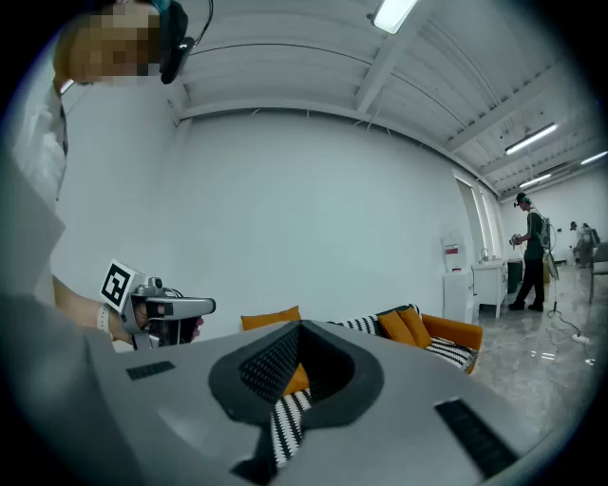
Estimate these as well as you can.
The estimated depth of the point at 315,195 from the camera is 111.0 cm.
Comparing the point at 281,299 with the point at 425,306, the object at greater depth is the point at 425,306.
From the viewpoint of this photo, the point at 412,234 is 122.4 cm away.
The point at 396,224 and the point at 334,281 differ in depth, and the closer of them is the point at 334,281.
The picture puts the point at 303,155 at a depth of 114.8 cm.
